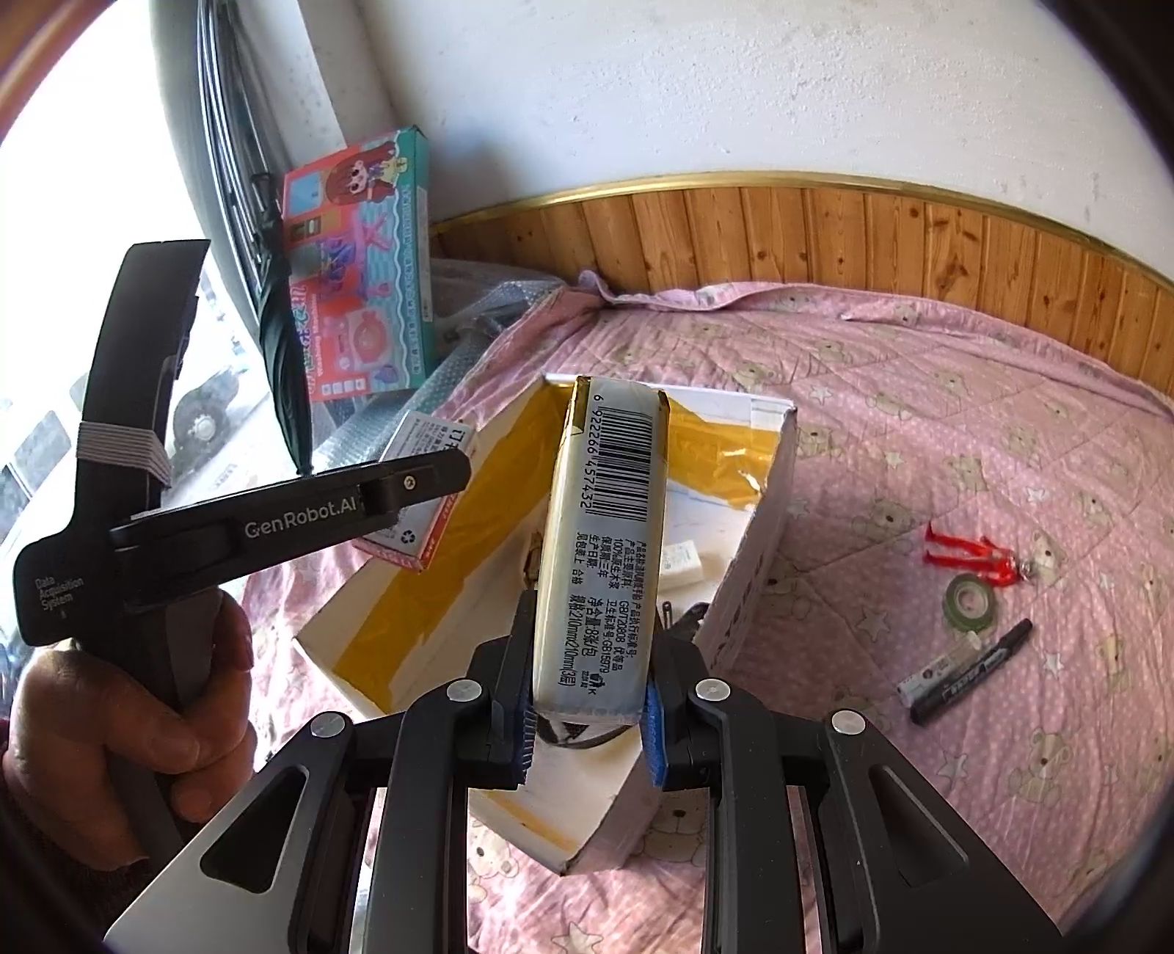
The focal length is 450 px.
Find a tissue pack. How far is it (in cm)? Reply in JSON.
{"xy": [609, 544], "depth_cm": 8.8}
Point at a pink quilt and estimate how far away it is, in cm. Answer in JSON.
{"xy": [954, 412], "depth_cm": 39.0}
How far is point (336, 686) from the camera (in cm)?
20.7
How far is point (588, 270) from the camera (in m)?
0.741
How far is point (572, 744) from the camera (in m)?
0.253
